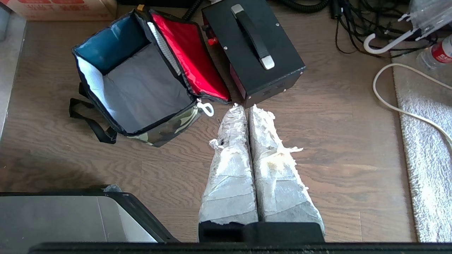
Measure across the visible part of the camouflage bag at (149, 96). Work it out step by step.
True size: about 33.4 cm
Opposite edges: (108, 27), (173, 137)
Size in the image = sqrt((173 - 108)^2 + (137 - 27)^2) = 128 px
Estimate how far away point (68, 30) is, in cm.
76.7
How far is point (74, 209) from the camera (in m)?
0.410
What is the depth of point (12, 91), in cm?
73.0
